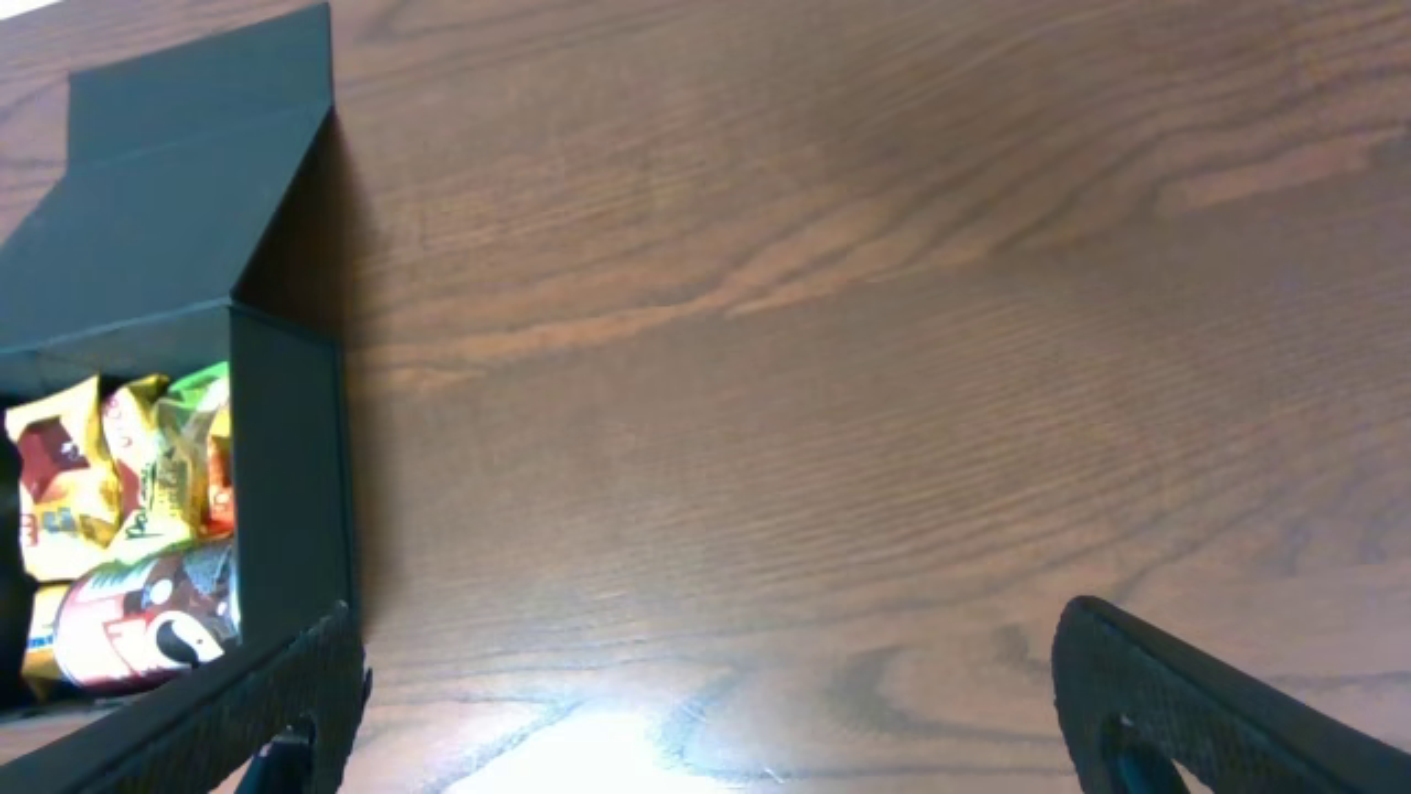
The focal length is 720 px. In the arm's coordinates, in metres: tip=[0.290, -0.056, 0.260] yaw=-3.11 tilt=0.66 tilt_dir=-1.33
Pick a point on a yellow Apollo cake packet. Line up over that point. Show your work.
Yellow Apollo cake packet: pixel (71, 488)
Where the gripper would land: (790, 578)
Offset right in the image ≈ -0.386 m
Offset up in the image ≈ 0.045 m
Image right, in the arm's axes = (cos(yaw), sin(yaw)) = (cos(-3.11), sin(-3.11)) = (-1.000, -0.032)
Image up, in the arm's axes = (-sin(yaw), cos(yaw)) = (0.032, -1.000)
Move = offset right × image right + offset up × image up = -0.386 × (-1.000, -0.032) + 0.045 × (0.032, -1.000) = (0.387, -0.033) m
Goal = tip + move = (0.290, -0.056) + (0.387, -0.033) = (0.677, -0.089) m
Length of the move = √(0.387² + (-0.033)²) = 0.388 m
Lined up to begin with (within 0.02 m)? 0.388 ≥ 0.02, so no
